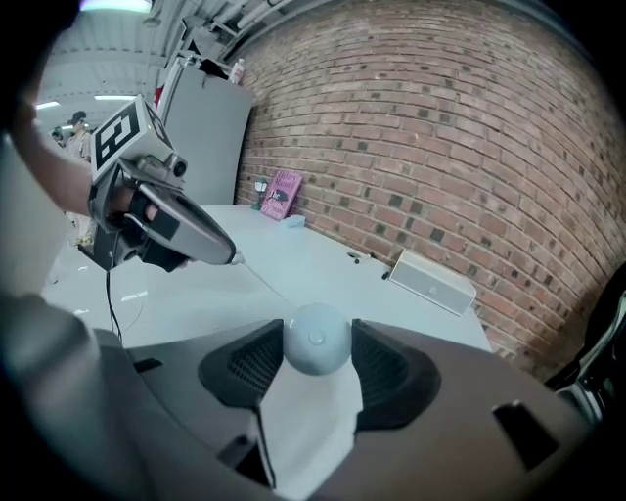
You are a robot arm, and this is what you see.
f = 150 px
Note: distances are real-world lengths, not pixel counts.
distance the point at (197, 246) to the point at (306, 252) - 358 millimetres
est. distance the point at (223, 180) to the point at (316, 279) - 935 millimetres
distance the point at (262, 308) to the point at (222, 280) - 106 millimetres
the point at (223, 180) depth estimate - 824 millimetres
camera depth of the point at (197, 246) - 103 millimetres
